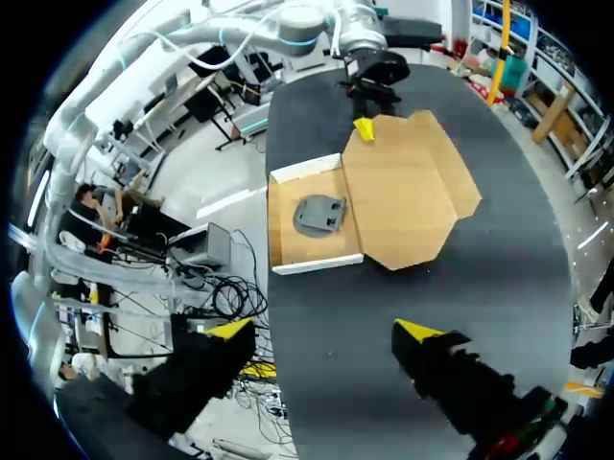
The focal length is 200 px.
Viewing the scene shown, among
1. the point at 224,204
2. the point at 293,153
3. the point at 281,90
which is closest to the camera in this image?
the point at 293,153

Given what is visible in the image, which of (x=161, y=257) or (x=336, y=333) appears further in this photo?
(x=161, y=257)

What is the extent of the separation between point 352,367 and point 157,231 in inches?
59.89

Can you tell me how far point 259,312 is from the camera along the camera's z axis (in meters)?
1.029

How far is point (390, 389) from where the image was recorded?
25.1 centimetres

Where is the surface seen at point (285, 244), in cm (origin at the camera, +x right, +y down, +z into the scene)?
(-6.5, -0.1, 36.3)

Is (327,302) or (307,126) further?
(307,126)

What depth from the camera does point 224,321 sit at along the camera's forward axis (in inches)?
39.70

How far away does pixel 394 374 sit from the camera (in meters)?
0.259

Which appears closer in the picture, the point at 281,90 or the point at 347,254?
the point at 347,254

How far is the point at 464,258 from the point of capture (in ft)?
0.925

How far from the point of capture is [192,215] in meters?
1.568

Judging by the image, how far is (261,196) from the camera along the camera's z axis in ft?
4.536

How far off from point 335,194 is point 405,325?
1.019 feet

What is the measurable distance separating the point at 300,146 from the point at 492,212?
1.471ft

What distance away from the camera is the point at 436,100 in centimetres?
39.6

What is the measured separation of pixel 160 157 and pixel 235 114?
1962 millimetres

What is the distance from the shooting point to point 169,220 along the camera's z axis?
48.32 inches

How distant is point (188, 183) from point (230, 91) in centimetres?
169.5

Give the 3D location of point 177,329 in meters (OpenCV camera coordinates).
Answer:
(-0.702, 0.409, 0.733)

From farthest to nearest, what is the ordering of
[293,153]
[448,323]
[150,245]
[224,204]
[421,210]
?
1. [224,204]
2. [150,245]
3. [293,153]
4. [448,323]
5. [421,210]

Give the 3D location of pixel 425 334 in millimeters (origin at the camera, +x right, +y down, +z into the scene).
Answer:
(48, 41, 77)

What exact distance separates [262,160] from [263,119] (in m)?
0.380
